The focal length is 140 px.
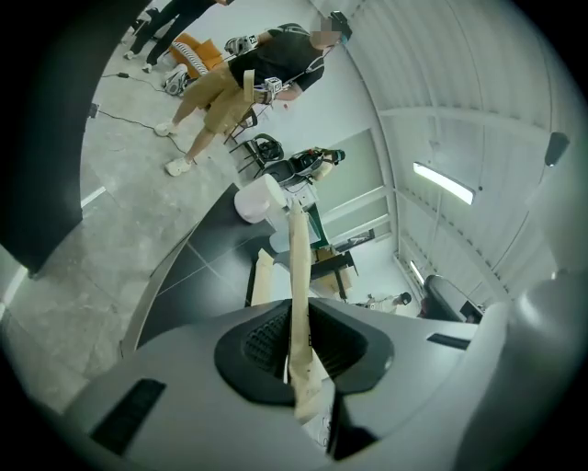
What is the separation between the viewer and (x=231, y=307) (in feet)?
0.593

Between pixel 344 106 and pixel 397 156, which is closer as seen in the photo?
pixel 344 106

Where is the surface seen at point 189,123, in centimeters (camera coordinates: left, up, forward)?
(128.0, 131.9, 117.9)

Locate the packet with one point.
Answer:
(299, 277)

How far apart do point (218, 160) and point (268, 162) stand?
135.2 centimetres

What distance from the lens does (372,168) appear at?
2.983 meters

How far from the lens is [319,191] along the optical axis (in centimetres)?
330.8

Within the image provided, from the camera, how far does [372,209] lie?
3774 mm

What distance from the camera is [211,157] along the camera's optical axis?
1.420 meters

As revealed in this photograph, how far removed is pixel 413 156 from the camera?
1993 millimetres

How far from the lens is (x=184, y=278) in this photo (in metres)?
0.137

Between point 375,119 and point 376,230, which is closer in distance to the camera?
point 375,119

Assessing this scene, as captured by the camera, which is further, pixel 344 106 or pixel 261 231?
pixel 344 106

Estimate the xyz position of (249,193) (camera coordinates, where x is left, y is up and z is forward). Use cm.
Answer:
(9.3, 7.9, 26.7)

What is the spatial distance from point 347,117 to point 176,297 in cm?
333.9

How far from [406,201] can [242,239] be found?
423.2 centimetres

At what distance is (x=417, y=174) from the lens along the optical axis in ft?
7.068

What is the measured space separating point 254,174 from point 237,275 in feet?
8.178
